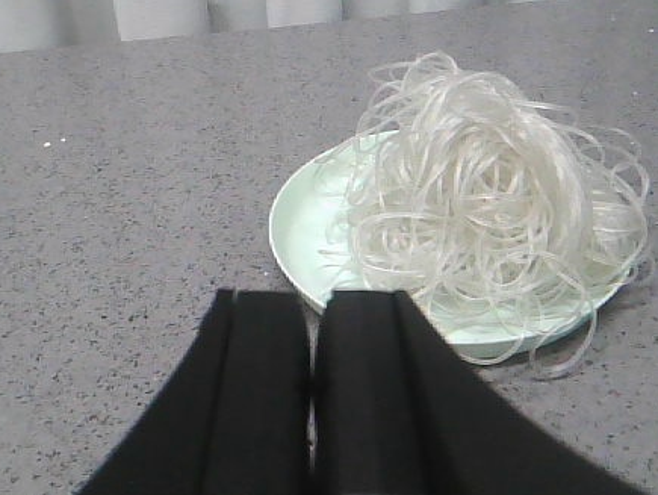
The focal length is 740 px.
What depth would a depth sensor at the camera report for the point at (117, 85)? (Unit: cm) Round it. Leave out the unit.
59
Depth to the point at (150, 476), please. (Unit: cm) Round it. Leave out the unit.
7
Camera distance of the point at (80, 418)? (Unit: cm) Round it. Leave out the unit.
32
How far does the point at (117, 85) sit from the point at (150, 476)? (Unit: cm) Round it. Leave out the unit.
56
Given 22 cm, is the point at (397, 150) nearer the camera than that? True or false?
false
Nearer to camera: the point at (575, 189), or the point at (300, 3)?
point at (575, 189)
